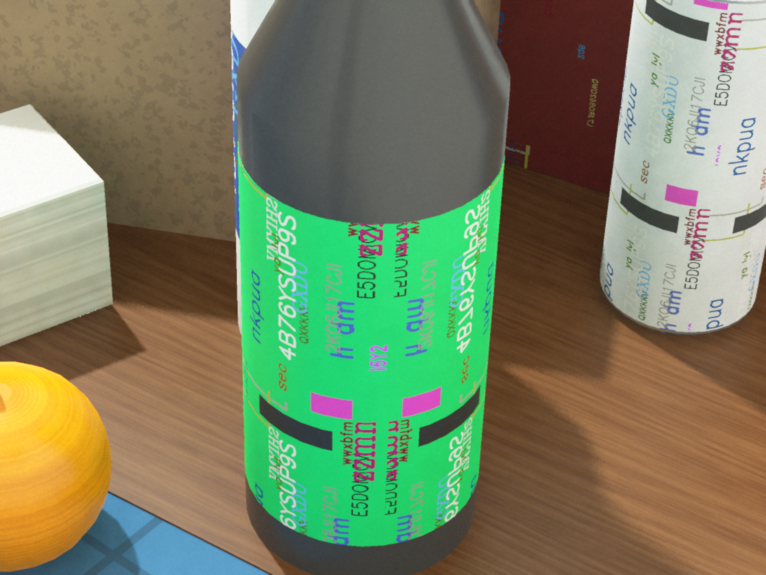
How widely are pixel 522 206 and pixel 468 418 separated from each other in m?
0.18

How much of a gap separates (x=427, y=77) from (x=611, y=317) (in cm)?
21.1

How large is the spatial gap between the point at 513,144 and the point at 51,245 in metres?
0.18

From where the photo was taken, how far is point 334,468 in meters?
0.53

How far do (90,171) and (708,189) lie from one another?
0.20 m

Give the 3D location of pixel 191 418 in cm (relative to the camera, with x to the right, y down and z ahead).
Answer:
(-6.0, 4.1, 60.7)

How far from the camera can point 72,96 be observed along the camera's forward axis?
0.65 m

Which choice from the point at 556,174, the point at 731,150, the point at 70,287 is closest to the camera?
the point at 731,150

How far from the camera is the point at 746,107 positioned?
1.919ft

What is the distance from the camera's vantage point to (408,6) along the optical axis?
45.6cm

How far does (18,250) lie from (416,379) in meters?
0.17

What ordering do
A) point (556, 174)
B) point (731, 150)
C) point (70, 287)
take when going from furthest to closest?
point (556, 174) > point (70, 287) > point (731, 150)

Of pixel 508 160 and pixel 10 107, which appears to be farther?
pixel 508 160

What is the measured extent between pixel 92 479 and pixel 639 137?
0.20m

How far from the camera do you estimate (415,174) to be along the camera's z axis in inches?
18.41

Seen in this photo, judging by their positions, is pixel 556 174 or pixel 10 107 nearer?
pixel 10 107

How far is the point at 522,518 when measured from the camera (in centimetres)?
57.7

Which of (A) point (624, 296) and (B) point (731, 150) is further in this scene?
(A) point (624, 296)

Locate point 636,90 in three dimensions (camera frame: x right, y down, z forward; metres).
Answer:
(0.079, -0.061, 0.599)

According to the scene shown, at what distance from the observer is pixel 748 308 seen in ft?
2.12

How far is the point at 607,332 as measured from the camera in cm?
64.6

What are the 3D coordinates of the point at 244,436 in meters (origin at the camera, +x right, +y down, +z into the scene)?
(-0.040, 0.043, 0.557)

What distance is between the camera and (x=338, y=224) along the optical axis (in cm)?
47.6
